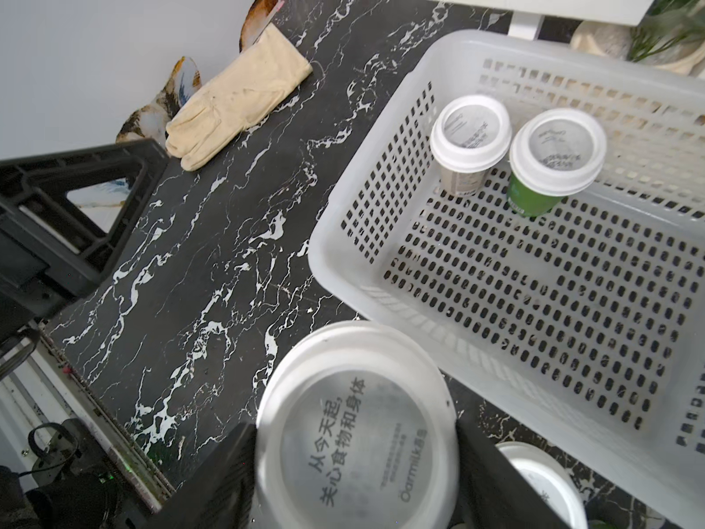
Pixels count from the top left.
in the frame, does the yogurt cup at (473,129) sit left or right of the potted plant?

left

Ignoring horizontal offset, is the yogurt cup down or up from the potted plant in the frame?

down

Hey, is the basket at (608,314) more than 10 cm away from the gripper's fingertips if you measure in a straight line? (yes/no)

yes

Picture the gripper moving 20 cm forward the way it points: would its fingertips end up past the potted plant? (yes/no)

no

